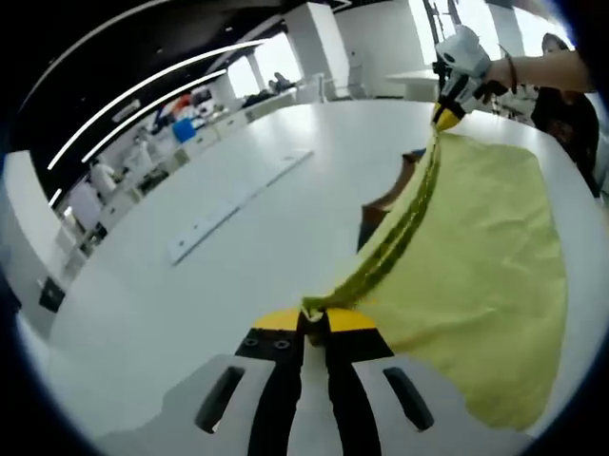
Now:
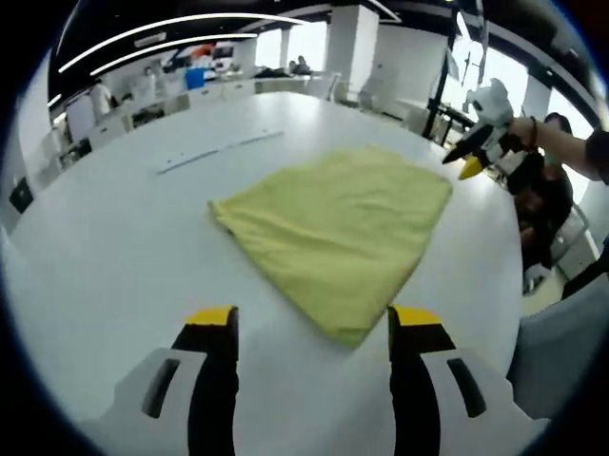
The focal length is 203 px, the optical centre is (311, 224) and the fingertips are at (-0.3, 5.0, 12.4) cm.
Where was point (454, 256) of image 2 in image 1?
[581, 252]
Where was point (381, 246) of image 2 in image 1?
[535, 286]
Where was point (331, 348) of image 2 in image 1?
out of view
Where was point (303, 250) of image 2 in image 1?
[474, 342]
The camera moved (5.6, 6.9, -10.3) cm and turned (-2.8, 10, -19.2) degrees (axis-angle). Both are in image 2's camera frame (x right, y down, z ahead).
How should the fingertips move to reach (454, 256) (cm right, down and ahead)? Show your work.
Match in image 1: (581, 252)
Lens distortion: too large to triangulate
Estimated depth: about 20.4 cm
Right of the camera: about 17.7 cm
Down from the camera: about 3.9 cm
Offset = (right, down, depth) - fingertips = (17.7, 3.9, 20.4) - (-0.3, 5.0, 12.4) = (18.0, -1.1, 8.0) cm
If I closed now, would that point be between the fingertips? no
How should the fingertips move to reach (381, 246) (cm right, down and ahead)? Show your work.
Match in image 1: (535, 286)
Lens distortion: too large to triangulate
Estimated depth: about 20.4 cm
Right of the camera: about 7.3 cm
Down from the camera: about 2.3 cm
Offset = (right, down, depth) - fingertips = (7.3, 2.3, 20.4) - (-0.3, 5.0, 12.4) = (7.6, -2.7, 8.0) cm
If I closed now, would that point be between the fingertips? no
